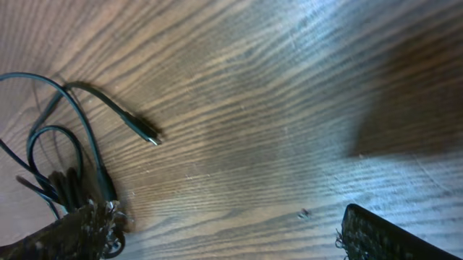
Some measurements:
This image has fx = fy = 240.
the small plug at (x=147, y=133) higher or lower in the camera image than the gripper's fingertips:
higher
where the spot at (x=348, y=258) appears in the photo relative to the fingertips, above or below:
below
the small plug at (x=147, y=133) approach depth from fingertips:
0.08 m
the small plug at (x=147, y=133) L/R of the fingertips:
left
